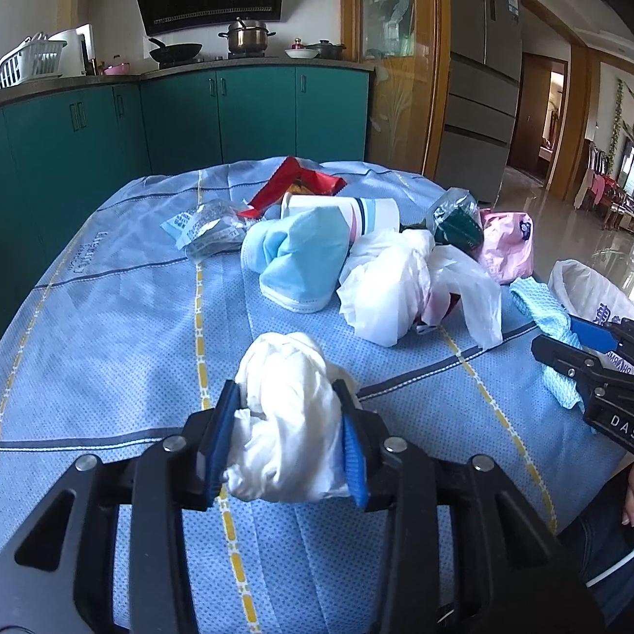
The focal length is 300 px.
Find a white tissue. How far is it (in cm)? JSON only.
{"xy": [285, 445], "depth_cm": 8.5}
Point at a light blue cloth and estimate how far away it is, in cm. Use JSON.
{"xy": [299, 254], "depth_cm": 16.9}
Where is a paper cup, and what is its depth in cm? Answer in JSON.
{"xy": [366, 216], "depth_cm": 20.2}
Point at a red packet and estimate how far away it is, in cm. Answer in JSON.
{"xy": [320, 183], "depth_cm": 25.5}
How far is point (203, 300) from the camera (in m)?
0.208
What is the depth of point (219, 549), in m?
0.096
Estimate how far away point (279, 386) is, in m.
0.101
